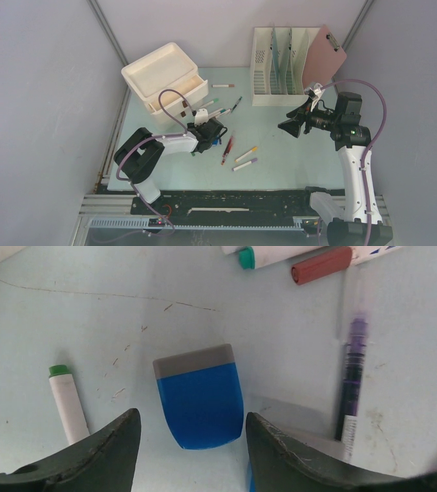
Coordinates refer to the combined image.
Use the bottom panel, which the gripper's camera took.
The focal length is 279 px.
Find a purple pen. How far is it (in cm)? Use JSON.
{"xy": [354, 373], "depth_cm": 15.6}
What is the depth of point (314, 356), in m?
0.162
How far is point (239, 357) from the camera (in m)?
0.165
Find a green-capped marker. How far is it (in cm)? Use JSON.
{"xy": [67, 412], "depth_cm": 16.4}
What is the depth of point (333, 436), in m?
0.161
